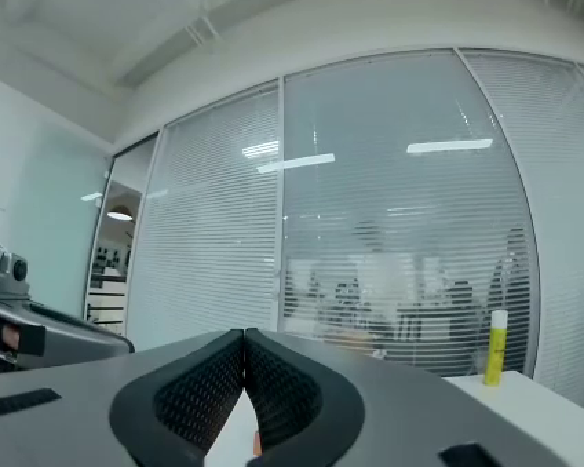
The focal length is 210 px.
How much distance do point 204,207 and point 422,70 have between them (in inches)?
56.16

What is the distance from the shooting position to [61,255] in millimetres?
1152

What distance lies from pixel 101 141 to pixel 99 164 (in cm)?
25.7

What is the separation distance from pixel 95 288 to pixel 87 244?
43.5 centimetres

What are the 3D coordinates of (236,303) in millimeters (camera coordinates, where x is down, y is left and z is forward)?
(324, 247, 901)

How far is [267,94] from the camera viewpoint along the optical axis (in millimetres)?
1140

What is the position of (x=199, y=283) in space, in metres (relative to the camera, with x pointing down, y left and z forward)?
(0.260, 0.468, 0.979)

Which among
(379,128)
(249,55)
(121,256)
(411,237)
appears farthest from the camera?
(121,256)

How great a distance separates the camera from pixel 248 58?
1251 millimetres

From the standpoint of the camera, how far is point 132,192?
1488mm

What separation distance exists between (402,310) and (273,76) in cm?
143.6

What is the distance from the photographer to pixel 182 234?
1.080m

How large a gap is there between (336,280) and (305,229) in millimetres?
248

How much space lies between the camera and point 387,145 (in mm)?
870

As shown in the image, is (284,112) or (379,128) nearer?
(379,128)

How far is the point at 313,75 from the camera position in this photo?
107.1 cm

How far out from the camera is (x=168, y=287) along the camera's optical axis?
1026 mm

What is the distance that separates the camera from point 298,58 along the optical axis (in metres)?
1.111

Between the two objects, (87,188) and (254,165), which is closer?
(254,165)

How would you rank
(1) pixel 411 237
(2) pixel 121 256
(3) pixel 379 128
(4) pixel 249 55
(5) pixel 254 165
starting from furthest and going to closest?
1. (2) pixel 121 256
2. (4) pixel 249 55
3. (5) pixel 254 165
4. (3) pixel 379 128
5. (1) pixel 411 237

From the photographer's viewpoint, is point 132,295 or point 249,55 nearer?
point 132,295

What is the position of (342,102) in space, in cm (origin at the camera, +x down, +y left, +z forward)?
(-67.4, -28.2, 97.9)

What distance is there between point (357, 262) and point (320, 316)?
0.255 m
